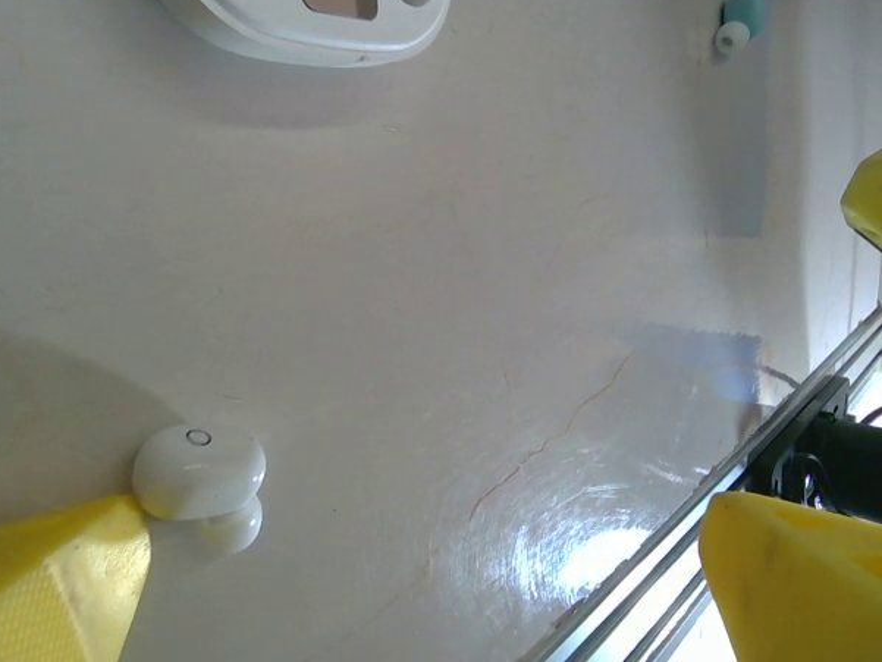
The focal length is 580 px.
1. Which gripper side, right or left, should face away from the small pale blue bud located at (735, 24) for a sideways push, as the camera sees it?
left
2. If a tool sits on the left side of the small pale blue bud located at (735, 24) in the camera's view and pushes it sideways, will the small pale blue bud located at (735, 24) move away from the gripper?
yes
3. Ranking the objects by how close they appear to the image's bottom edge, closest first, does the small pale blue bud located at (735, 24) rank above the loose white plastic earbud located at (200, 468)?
no
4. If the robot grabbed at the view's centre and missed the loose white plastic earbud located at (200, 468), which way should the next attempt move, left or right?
left
